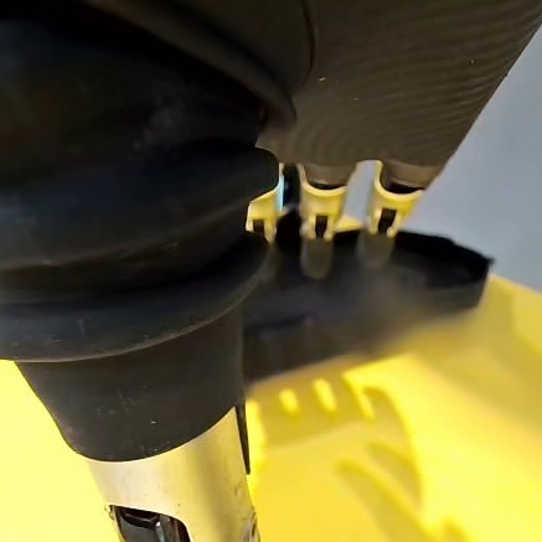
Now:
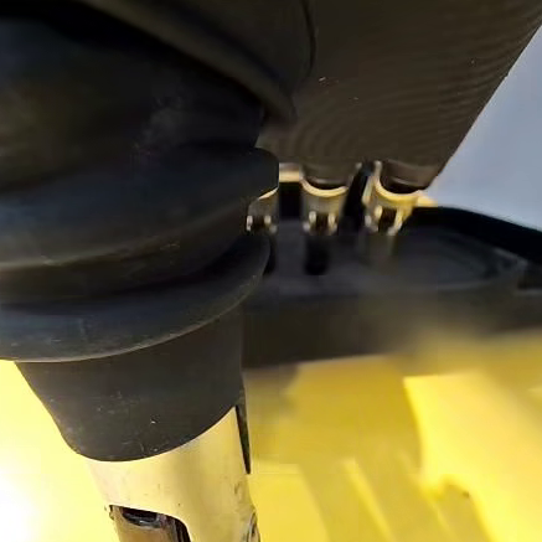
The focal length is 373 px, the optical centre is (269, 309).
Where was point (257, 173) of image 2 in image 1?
on the gripper
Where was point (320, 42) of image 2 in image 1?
on the gripper
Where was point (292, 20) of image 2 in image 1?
on the gripper
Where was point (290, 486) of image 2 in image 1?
[282, 442]
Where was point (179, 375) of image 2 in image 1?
on the gripper
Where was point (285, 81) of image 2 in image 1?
on the gripper
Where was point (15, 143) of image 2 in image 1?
on the gripper
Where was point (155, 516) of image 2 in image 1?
on the gripper
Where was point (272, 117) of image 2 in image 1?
on the gripper
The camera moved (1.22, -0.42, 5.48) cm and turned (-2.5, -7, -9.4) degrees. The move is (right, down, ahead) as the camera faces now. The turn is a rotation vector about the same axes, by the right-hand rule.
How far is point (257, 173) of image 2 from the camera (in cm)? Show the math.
Same point in image 1: it moves with the camera, so can't triangulate
Estimated depth ≈ 6.4 cm
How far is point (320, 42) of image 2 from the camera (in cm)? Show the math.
Same point in image 1: it moves with the camera, so can't triangulate
Estimated depth ≈ 6.0 cm
